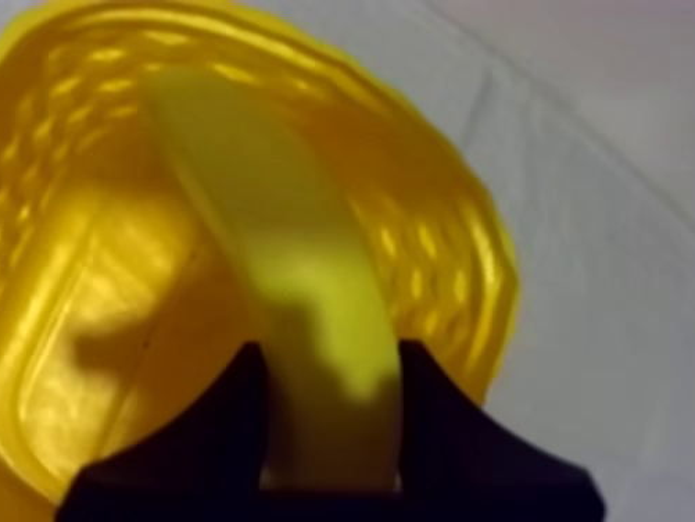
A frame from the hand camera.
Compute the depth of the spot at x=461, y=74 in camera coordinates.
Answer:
The spot at x=461, y=74 sits about 29.6 centimeters away.
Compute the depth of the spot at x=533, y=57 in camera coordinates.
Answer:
The spot at x=533, y=57 sits about 30.2 centimeters away.
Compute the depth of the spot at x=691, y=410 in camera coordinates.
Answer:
The spot at x=691, y=410 sits about 36.3 centimeters away.
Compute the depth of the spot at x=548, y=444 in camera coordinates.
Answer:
The spot at x=548, y=444 sits about 30.6 centimeters away.
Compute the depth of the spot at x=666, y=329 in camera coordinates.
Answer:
The spot at x=666, y=329 sits about 35.2 centimeters away.
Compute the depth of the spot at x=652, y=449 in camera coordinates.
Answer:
The spot at x=652, y=449 sits about 34.3 centimeters away.
